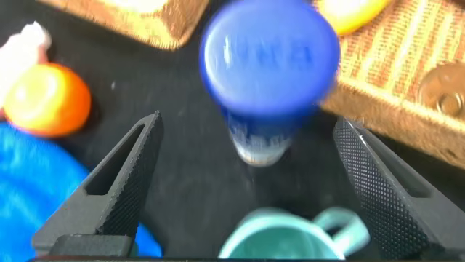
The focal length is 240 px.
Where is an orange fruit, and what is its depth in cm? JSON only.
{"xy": [47, 101], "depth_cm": 22.3}
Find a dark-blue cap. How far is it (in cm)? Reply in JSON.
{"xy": [270, 51], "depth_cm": 8.3}
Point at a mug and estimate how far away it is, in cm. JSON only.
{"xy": [275, 235], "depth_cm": 22.1}
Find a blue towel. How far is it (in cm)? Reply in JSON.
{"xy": [42, 174], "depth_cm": 23.3}
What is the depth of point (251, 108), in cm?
8.0
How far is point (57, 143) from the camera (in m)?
0.264
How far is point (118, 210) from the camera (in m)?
0.078
